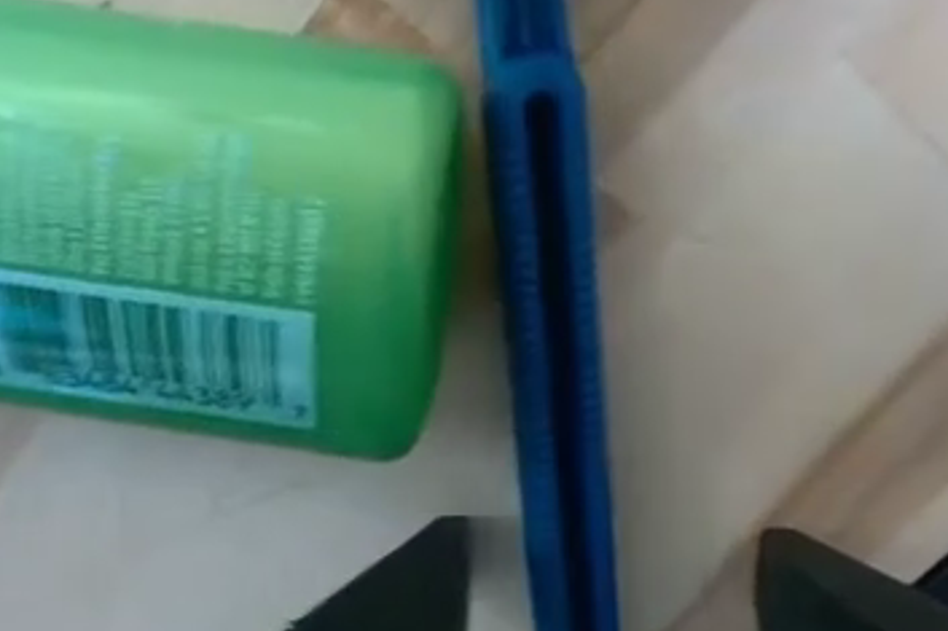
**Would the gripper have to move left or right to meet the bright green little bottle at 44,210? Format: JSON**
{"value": "left"}

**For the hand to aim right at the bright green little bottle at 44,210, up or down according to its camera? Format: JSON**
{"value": "up"}

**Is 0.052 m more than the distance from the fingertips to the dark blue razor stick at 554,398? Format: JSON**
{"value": true}

